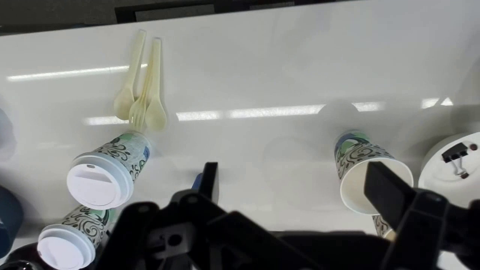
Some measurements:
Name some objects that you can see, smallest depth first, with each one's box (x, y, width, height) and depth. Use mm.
1. patterned paper cup: [67, 131, 84, 79]; 366 mm
2. patterned paper cup: [334, 130, 80, 85]; 367 mm
3. patterned paper cup: [37, 206, 76, 64]; 429 mm
4. white round container: [418, 132, 62, 75]; 446 mm
5. white plastic fork: [114, 30, 32, 90]; 455 mm
6. white plastic fork: [129, 50, 24, 82]; 459 mm
7. dark blue cup: [0, 186, 24, 72]; 551 mm

